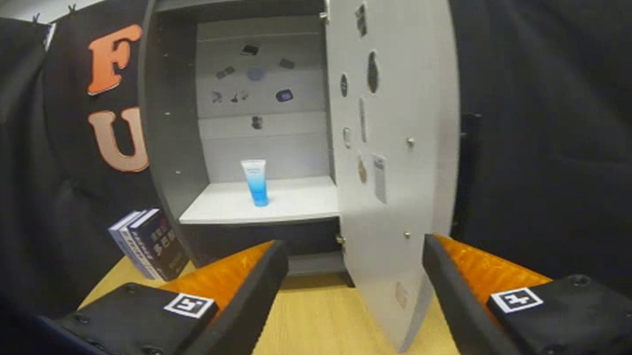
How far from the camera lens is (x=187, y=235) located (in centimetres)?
64.7

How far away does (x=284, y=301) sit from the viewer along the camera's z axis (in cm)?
75.1

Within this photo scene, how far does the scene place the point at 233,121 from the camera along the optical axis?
809mm

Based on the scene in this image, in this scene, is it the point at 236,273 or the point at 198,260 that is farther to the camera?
the point at 198,260

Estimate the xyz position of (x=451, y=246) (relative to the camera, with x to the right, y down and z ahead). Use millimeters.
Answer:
(68, 43, 135)

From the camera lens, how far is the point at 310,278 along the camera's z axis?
2.803 feet

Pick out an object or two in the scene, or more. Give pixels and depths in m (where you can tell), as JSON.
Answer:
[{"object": "wooden table", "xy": [320, 334], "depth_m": 0.617}, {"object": "cabinet door", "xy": [392, 107]}, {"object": "white shelf", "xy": [289, 204], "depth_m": 0.679}, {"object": "blue tube", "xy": [255, 181], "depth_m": 0.639}]

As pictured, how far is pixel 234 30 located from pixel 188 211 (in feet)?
1.928

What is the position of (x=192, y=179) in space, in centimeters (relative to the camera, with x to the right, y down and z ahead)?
(-32.6, 1.3, 72.5)

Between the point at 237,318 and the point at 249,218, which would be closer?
the point at 237,318

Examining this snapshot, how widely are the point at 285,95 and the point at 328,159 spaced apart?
9.88 inches

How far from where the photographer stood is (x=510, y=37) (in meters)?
0.891

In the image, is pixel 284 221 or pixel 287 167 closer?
pixel 284 221

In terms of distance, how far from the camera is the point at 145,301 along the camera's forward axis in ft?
0.269

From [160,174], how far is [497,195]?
1283 mm

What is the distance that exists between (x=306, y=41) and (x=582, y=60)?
3.205 feet

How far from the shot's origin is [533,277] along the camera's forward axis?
0.087 metres

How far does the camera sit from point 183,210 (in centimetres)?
63.9
